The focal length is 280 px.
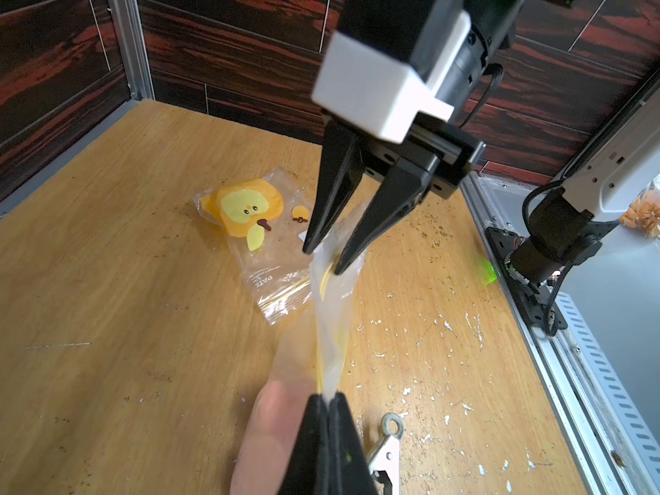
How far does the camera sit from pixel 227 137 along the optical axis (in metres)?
0.542

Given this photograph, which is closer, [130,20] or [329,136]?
[329,136]

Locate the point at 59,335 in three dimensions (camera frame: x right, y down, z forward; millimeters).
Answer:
(-264, 80, 262)

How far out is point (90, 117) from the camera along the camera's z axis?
0.467 meters

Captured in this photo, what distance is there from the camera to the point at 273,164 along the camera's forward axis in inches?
20.60

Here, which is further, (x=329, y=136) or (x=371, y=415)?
(x=371, y=415)

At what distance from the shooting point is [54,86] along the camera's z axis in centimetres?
39.3

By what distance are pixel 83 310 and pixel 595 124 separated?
98.6cm

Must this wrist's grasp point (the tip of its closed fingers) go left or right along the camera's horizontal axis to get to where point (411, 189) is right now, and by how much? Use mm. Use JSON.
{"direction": "right", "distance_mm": 49}

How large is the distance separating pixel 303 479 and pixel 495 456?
0.340 metres

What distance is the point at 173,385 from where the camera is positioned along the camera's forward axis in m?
0.261

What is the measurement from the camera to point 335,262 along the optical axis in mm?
179

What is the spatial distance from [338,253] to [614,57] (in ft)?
2.461

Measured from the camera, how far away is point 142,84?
555 millimetres

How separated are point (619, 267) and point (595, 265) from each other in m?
0.072

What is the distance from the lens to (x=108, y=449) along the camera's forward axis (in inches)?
8.69

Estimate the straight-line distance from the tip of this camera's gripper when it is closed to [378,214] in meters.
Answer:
0.106

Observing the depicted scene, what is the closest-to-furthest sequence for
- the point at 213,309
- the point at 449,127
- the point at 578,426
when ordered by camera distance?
1. the point at 449,127
2. the point at 213,309
3. the point at 578,426

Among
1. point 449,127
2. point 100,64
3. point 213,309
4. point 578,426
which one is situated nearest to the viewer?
point 449,127

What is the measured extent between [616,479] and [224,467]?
42.7 cm

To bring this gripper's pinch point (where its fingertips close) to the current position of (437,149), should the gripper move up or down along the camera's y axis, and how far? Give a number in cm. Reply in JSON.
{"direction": "up", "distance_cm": 10.4}

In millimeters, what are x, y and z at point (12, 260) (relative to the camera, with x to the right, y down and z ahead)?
(-349, 13, 295)

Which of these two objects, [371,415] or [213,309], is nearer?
[371,415]

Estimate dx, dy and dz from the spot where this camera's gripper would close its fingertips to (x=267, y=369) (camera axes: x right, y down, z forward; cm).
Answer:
(-6.4, 7.0, 19.8)

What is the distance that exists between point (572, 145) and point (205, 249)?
2.757 ft

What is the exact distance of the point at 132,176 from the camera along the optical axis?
1.365ft

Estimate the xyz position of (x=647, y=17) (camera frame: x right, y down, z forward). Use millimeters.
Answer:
(568, -388, 515)
